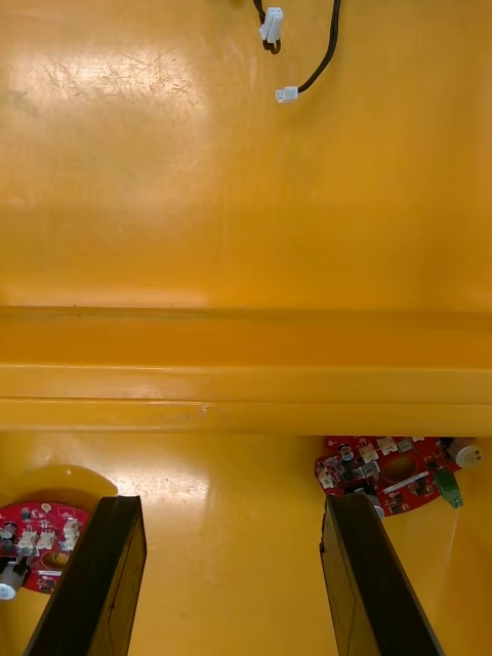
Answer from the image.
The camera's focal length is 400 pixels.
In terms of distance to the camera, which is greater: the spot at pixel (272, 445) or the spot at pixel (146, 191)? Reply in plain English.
Checking the spot at pixel (272, 445) against the spot at pixel (146, 191), the farther from the camera turns out to be the spot at pixel (272, 445).
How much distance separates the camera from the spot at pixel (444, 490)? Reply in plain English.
Relative to the camera, the spot at pixel (444, 490) sits at a depth of 231 mm.
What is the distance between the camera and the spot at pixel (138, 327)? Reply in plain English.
The spot at pixel (138, 327) sits 192 mm from the camera.
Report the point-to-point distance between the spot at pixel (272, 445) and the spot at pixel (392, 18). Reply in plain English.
The segment joining the spot at pixel (272, 445) and the spot at pixel (392, 18) has a length of 221 mm.
